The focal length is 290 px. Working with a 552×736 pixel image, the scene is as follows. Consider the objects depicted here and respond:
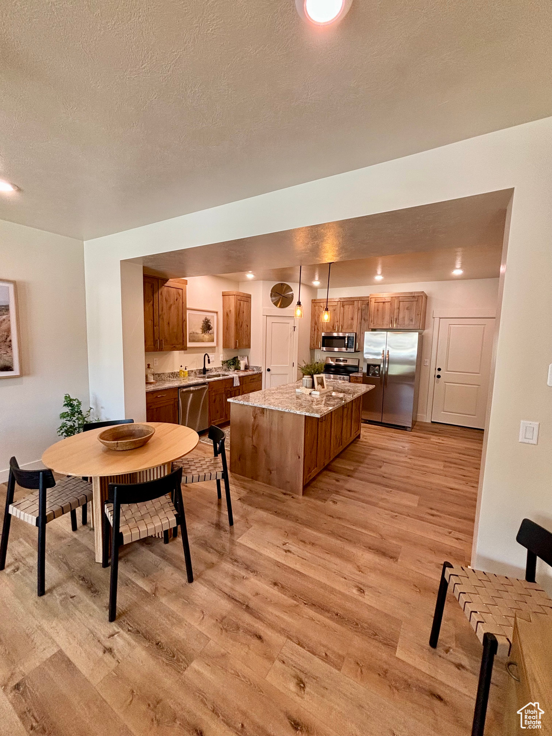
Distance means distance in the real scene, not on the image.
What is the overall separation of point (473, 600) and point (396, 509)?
1.53 m

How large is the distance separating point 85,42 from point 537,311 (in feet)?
7.76

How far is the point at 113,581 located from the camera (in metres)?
1.61

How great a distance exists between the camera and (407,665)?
1438 mm

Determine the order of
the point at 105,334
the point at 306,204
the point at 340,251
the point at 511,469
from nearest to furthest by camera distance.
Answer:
the point at 511,469 → the point at 306,204 → the point at 340,251 → the point at 105,334

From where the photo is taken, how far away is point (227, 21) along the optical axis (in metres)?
1.02

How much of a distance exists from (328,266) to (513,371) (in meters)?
3.33

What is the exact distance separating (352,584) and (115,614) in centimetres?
145

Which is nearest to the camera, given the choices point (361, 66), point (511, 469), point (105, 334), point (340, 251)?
point (361, 66)

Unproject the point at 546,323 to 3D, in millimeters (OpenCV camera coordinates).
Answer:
(1416, -232, 1500)

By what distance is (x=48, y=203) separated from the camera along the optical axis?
2531 mm

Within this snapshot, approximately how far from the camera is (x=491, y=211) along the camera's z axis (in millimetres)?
1806

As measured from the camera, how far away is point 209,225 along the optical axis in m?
2.59

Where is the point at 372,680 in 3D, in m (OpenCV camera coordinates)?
(0.46, 1.49, 1.37)

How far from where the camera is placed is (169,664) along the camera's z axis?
4.64 ft

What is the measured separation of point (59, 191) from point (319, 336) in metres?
5.20

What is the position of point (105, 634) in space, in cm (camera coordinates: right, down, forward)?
(-93, 144, 155)

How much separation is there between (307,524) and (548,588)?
60.9 inches

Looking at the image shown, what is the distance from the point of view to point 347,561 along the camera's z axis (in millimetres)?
2100

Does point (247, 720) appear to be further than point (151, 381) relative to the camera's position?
No

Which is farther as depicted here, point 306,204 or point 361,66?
point 306,204

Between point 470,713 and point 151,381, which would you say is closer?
point 470,713

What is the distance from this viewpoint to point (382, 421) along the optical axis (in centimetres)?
549
